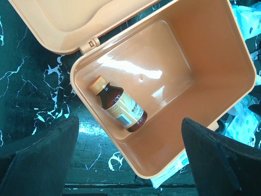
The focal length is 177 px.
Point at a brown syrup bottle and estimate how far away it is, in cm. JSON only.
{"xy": [119, 105], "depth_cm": 26.3}
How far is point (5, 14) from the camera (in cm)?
24.2
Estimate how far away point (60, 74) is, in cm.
27.4
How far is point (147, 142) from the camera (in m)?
0.274
